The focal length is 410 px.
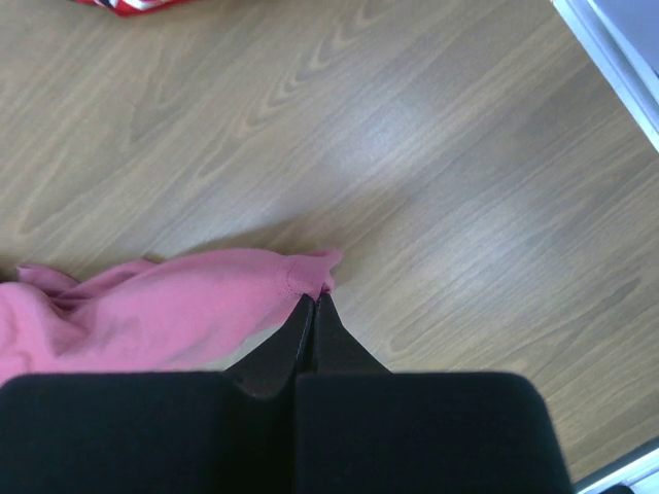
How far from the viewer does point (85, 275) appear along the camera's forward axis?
351 millimetres

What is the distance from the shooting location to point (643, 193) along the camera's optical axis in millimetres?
298

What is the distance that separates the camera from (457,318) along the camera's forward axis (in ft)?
1.073

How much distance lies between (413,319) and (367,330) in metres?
0.039

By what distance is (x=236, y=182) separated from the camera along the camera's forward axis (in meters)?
0.325

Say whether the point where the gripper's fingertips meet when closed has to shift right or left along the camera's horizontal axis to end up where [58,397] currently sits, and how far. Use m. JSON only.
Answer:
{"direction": "left", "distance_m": 0.017}

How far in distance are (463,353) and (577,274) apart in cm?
10.8

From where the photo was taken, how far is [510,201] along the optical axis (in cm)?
30.8

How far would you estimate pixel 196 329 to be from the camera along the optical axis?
333mm

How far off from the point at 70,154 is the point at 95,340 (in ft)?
0.515

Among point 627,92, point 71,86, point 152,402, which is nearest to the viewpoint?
point 152,402

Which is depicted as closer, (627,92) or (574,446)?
(627,92)

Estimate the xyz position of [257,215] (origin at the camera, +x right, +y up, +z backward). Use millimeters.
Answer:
(-60, 27, -328)

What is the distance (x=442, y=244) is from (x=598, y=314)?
0.136 metres

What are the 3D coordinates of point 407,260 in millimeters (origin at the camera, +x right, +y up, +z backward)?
(60, -9, -323)

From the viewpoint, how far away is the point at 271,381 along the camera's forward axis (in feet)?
0.240

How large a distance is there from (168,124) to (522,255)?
0.981ft

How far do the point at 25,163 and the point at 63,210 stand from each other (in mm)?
50

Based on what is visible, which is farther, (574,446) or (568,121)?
(574,446)

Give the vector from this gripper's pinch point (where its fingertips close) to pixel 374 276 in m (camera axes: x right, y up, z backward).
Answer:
(0.040, -0.002, -0.179)

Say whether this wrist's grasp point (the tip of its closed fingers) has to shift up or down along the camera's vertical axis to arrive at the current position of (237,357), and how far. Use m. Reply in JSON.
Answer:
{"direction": "down", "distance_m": 0.077}

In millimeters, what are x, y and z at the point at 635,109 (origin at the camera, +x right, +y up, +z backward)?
(220, 101, -290)

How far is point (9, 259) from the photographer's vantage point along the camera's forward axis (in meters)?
0.355

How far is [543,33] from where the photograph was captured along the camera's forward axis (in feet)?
0.938

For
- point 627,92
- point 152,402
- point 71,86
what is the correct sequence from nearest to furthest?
point 152,402 < point 627,92 < point 71,86

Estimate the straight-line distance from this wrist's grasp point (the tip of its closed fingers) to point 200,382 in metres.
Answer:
0.115

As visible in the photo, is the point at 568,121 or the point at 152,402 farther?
the point at 568,121
